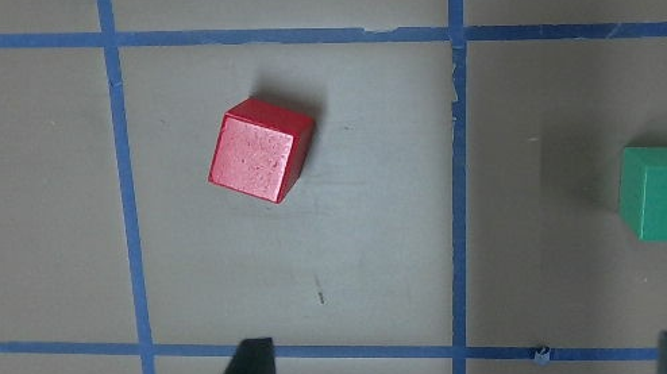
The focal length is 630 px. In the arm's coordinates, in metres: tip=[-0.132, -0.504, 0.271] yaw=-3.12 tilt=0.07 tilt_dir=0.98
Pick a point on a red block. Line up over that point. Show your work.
Red block: at (263, 142)
Where the gripper would land: (449, 137)
Offset right in the picture ~ -0.116 m
Offset up in the picture ~ 0.009 m
Picture right, in the arm's axes = (cos(yaw), sin(yaw)) = (cos(-3.12), sin(-3.12)) = (-1.000, -0.022)
Picture up, in the arm's axes = (-sin(yaw), cos(yaw)) = (0.022, -1.000)
Move = offset right * picture right + offset up * picture up = -0.116 * (-1.000, -0.022) + 0.009 * (0.022, -1.000) = (0.116, -0.006) m
New position = tip + move = (-0.132, -0.504) + (0.116, -0.006) = (-0.016, -0.510) m
Length of the move = sqrt(0.116**2 + (-0.006)**2) = 0.116 m
Already lined up (within 0.02 m)? 0.116 >= 0.02, so no
